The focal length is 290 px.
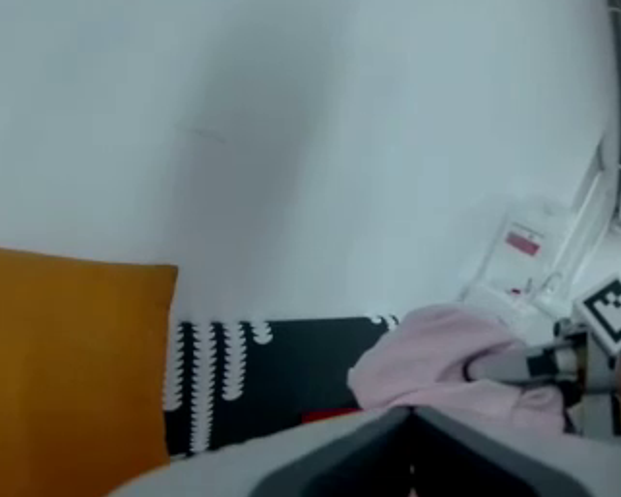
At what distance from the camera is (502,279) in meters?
1.127

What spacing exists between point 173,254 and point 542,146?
157.0 cm

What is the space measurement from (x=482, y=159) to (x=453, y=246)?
1.159 ft

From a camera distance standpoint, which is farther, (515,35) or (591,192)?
(591,192)

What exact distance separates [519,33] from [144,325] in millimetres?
1335

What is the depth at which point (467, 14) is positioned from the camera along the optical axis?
617mm

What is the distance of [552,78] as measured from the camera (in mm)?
920

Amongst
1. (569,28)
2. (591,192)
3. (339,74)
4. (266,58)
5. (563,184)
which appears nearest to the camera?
(266,58)

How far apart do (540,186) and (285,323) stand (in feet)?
4.963

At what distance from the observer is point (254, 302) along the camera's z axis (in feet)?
2.291

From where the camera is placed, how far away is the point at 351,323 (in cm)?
87.4

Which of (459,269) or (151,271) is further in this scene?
(459,269)

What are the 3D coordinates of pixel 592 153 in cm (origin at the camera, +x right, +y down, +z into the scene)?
(220.7, -84.2, 160.1)

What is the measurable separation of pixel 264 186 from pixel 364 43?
14.72 inches

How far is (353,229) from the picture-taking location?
0.761 m

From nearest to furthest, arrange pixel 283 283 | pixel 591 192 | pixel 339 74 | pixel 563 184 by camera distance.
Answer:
pixel 339 74, pixel 283 283, pixel 563 184, pixel 591 192

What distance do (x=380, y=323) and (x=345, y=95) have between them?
694mm

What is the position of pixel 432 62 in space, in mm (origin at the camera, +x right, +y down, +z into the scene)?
(290, -496, 649)

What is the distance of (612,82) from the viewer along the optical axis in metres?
1.298

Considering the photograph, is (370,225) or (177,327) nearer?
(177,327)

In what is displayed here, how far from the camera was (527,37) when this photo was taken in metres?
0.748

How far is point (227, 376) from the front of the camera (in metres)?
0.636

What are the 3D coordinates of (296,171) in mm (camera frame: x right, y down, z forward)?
(-31, -163, 622)
